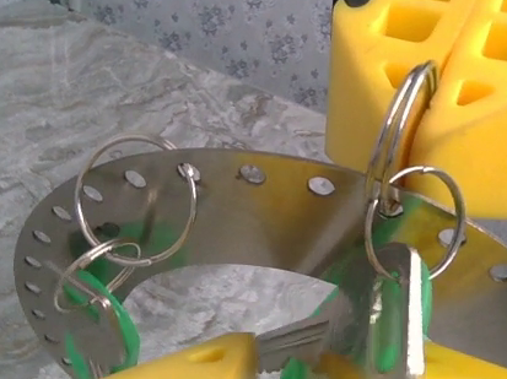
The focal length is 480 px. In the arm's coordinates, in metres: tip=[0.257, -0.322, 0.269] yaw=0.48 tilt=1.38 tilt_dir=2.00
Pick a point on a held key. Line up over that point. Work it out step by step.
Held key: pixel (363, 341)
Going straight down, the gripper lands at: (312, 359)
Gap right in the image ≈ 0.001 m
Gap up in the image ≈ -0.013 m (measured parallel to the ground, though from here the point appears above the landing spot)
Image right, in the arm's axes = (cos(yaw), sin(yaw)) = (cos(0.48), sin(0.48)) = (0.887, 0.462)
Image up, in the arm's axes = (-sin(yaw), cos(yaw)) = (-0.462, 0.887)
Move = gap right × image right + gap up × image up = 0.001 × (0.887, 0.462) + (-0.013) × (-0.462, 0.887) = (0.007, -0.011) m
Target = tip + move = (0.257, -0.322) + (0.007, -0.011) = (0.264, -0.333) m
Distance to move = √(0.007² + (-0.011)²) = 0.013 m
Lined up before the move (within 0.02 m)? 0.013 < 0.02, so yes
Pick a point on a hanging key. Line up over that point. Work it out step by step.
Hanging key: pixel (98, 329)
Going straight down, the gripper lands at: (312, 359)
Gap right in the image ≈ -0.047 m
Gap up in the image ≈ 0.020 m
Image right, in the arm's axes = (cos(yaw), sin(yaw)) = (cos(0.48), sin(0.48)) = (0.887, 0.462)
Image up, in the arm's axes = (-sin(yaw), cos(yaw)) = (-0.462, 0.887)
Move = gap right × image right + gap up × image up = -0.047 × (0.887, 0.462) + 0.020 × (-0.462, 0.887) = (-0.051, -0.004) m
Target = tip + move = (0.257, -0.322) + (-0.051, -0.004) = (0.206, -0.326) m
Distance to move = √((-0.051)² + (-0.004)²) = 0.051 m
Lined up before the move (within 0.02 m)? 0.051 ≥ 0.02, so no
